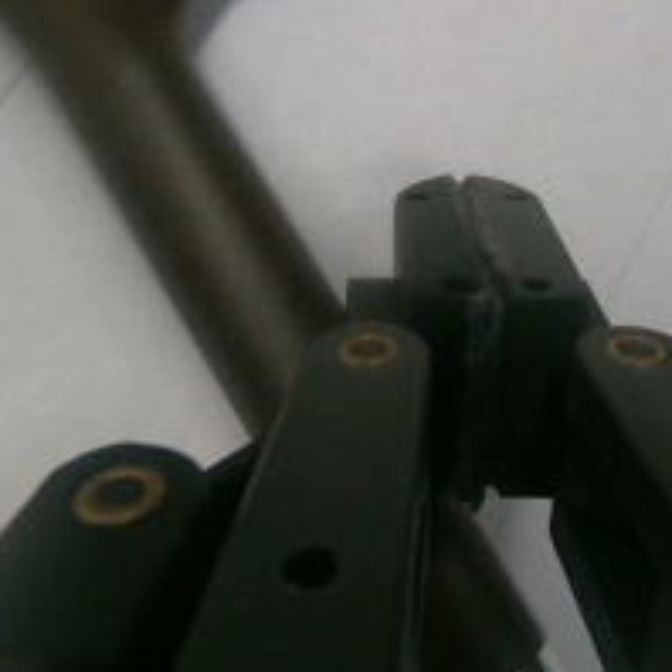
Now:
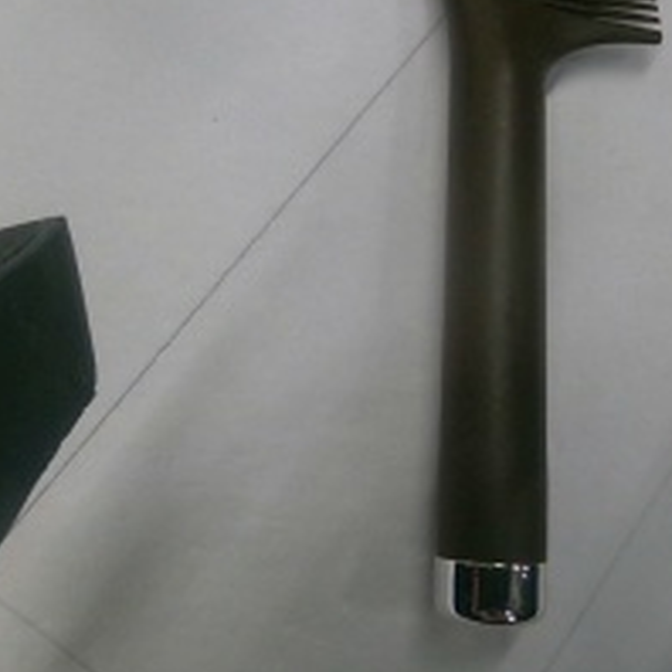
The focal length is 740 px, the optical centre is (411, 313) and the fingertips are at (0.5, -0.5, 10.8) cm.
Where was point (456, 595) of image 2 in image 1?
out of view
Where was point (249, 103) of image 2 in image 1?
out of view
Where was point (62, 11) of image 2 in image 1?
out of view
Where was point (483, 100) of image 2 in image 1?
[128, 130]
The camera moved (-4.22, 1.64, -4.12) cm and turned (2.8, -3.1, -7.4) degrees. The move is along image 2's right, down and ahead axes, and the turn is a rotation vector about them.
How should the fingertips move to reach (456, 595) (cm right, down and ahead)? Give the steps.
In image 1: out of view, so can't triangulate
Depth ≈ 12.4 cm
Right of the camera = (x - centre x) × depth / focal length = (456 - 411) × 12.4 / 740 = 0.8 cm
Down from the camera = (y - centre y) × depth / focal length = (595 - 313) × 12.4 / 740 = 4.7 cm
Offset = (right, down, depth) - fingertips = (0.8, 4.7, 12.4) - (0.5, -0.5, 10.8) = (0.3, 5.2, 1.6) cm
Between the fingers? no
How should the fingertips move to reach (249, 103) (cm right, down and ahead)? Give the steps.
In image 1: out of view, so can't triangulate
Depth ≈ 14.8 cm
Right of the camera = (x - centre x) × depth / focal length = (249 - 411) × 14.8 / 740 = -3.2 cm
Down from the camera = (y - centre y) × depth / focal length = (103 - 313) × 14.8 / 740 = -4.2 cm
Offset = (right, down, depth) - fingertips = (-3.2, -4.2, 14.8) - (0.5, -0.5, 10.8) = (-3.7, -3.7, 4.0) cm
Between the fingers? no
